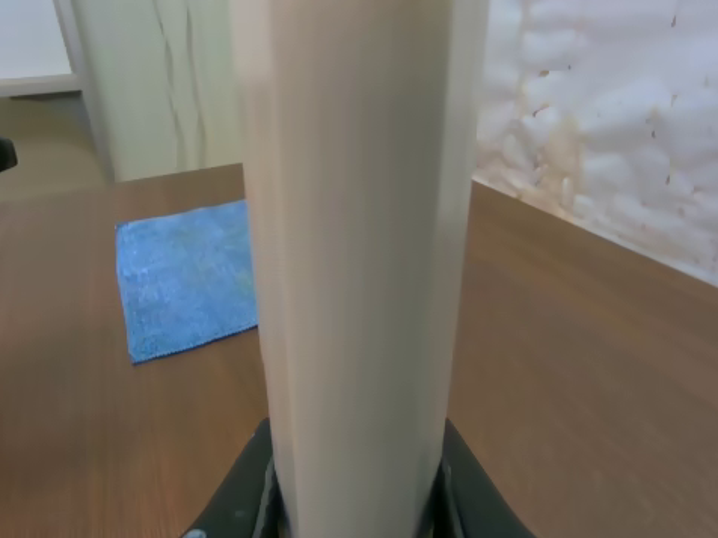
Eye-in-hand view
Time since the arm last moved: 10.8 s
(1) In this photo, does the spot at 92,318 lie less than 0.7 meters from the point the shot was taken from? Write 1 for yes and 0 for no.
Solution: 1
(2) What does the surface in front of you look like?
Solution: It is a flat, brown surface that looks like wood.
(3) Is the spot at 116,149 at a shallower depth than the point at 359,255? Write 1 for yes and 0 for no.
Solution: 0
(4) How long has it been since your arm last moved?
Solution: 10.8 seconds
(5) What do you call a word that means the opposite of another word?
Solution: A word with the opposite meaning is called an antonym.
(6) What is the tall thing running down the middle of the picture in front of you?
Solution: It is a smooth, pale beige object that narrows toward the bottom.
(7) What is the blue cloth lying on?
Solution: The brown tabletop.
